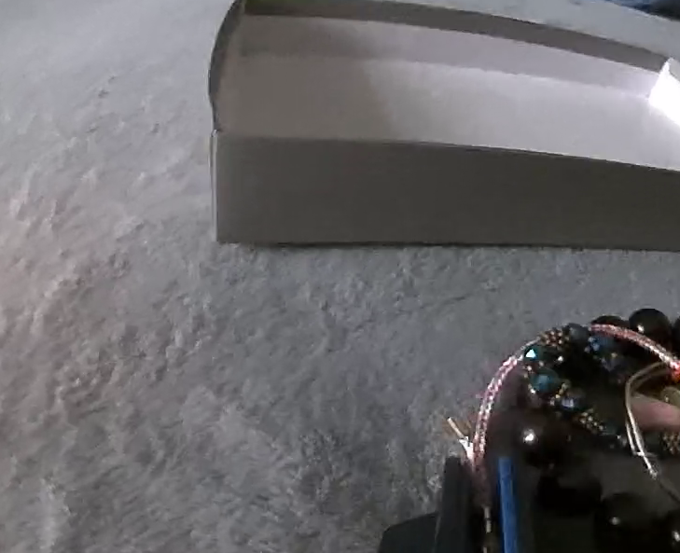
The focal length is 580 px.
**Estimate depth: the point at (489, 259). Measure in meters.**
0.182 m

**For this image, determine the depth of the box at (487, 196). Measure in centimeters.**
17.1 cm

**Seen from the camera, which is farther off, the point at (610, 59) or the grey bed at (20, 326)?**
the point at (610, 59)

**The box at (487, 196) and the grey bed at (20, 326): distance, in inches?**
5.6 in

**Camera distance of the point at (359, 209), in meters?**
0.169 m

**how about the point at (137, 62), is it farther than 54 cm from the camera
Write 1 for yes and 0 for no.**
0

